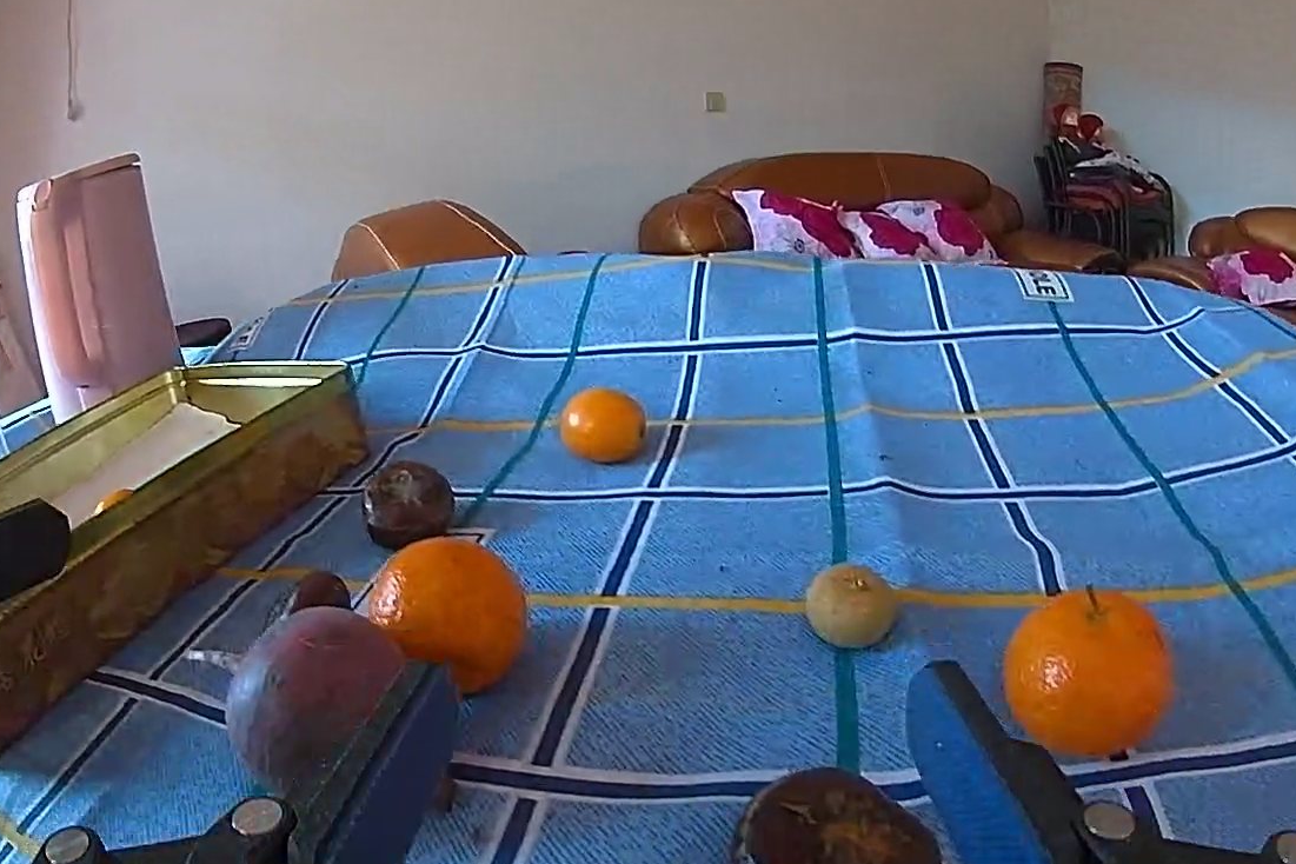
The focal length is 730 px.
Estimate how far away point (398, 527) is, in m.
0.273
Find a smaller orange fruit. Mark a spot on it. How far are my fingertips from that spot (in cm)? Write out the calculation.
Where the fingertips would meet: at (684, 676), depth ~ 12.9 cm
Smaller orange fruit: at (600, 424), depth ~ 33.5 cm
Forward = object depth - fingertip depth = 33.5 - 12.9 = 20.6 cm
Right of the fingertips ~ -3.7 cm
Down from the fingertips ~ -6.1 cm
Straight-line distance = sqrt(forward**2 + right**2 + down**2) = sqrt(20.6**2 + (-3.7)**2 + (-6.1)**2) = 21.8 cm
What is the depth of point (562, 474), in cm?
33.6
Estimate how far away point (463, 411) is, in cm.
40.8
